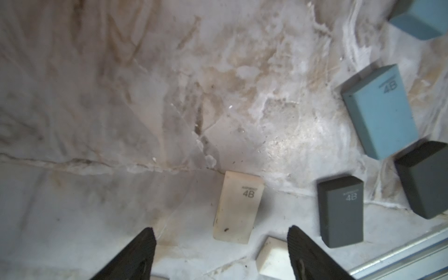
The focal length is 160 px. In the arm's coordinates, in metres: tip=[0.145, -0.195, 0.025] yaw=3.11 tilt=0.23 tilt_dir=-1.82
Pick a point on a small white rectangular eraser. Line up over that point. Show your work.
Small white rectangular eraser: pixel (239, 206)
Going straight down, the gripper lands at: (221, 222)
Gap right in the picture ≈ 0.012 m
Gap up in the picture ≈ 0.010 m
Picture right, in the arm's axes = (cos(yaw), sin(yaw)) = (cos(3.11), sin(3.11)) = (-1.000, 0.032)
Picture up, in the arm's axes = (-sin(yaw), cos(yaw)) = (-0.032, -1.000)
Move = gap right * picture right + gap up * picture up = 0.012 * (-1.000, 0.032) + 0.010 * (-0.032, -1.000) = (-0.012, -0.010) m
Goal = tip + move = (0.145, -0.195) + (-0.012, -0.010) = (0.133, -0.205) m
Distance to move = sqrt((-0.012)^2 + (-0.010)^2) = 0.016 m
Lined up before moving (within 0.02 m)? 0.016 < 0.02, so yes
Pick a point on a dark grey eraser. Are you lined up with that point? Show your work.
Dark grey eraser: pixel (340, 213)
Going straight down, the gripper lands at: (221, 222)
Gap right in the picture ≈ 0.076 m
Gap up in the picture ≈ 0.008 m
Picture right, in the arm's axes = (cos(yaw), sin(yaw)) = (cos(3.11), sin(3.11)) = (-1.000, 0.032)
Picture up, in the arm's axes = (-sin(yaw), cos(yaw)) = (-0.032, -1.000)
Move = gap right * picture right + gap up * picture up = 0.076 * (-1.000, 0.032) + 0.008 * (-0.032, -1.000) = (-0.076, -0.006) m
Goal = tip + move = (0.145, -0.195) + (-0.076, -0.006) = (0.069, -0.201) m
Distance to move = sqrt((-0.076)^2 + (-0.006)^2) = 0.076 m
Lined up (within 0.02 m)? 0.076 >= 0.02, so no
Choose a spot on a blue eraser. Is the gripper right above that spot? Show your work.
Blue eraser: pixel (380, 111)
Going straight down, the gripper lands at: (221, 222)
Gap right in the picture ≈ 0.087 m
Gap up in the picture ≈ 0.068 m
Picture right, in the arm's axes = (cos(yaw), sin(yaw)) = (cos(3.11), sin(3.11)) = (-1.000, 0.032)
Picture up, in the arm's axes = (-sin(yaw), cos(yaw)) = (-0.032, -1.000)
Move = gap right * picture right + gap up * picture up = 0.087 * (-1.000, 0.032) + 0.068 * (-0.032, -1.000) = (-0.089, -0.065) m
Goal = tip + move = (0.145, -0.195) + (-0.089, -0.065) = (0.056, -0.260) m
Distance to move = sqrt((-0.089)^2 + (-0.065)^2) = 0.110 m
Lined up (within 0.02 m)? 0.110 >= 0.02, so no
